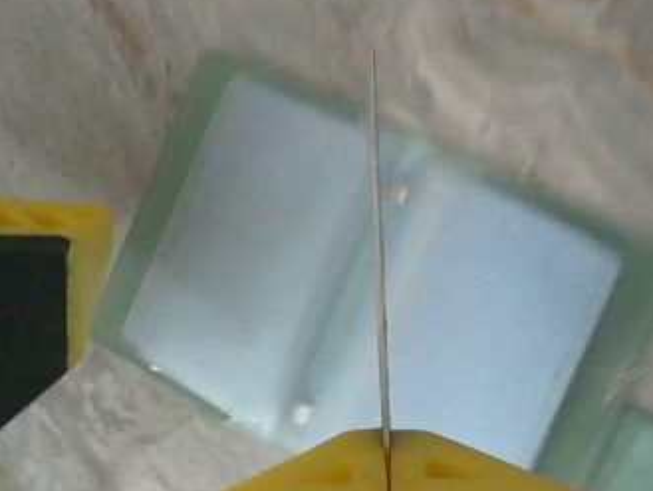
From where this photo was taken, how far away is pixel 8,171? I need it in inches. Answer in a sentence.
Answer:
It's roughly 11.7 inches from the lens.
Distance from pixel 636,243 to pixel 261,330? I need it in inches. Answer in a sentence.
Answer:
My estimate is 4.5 inches.
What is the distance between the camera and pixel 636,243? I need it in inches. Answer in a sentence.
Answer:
It's roughly 7.7 inches from the lens.
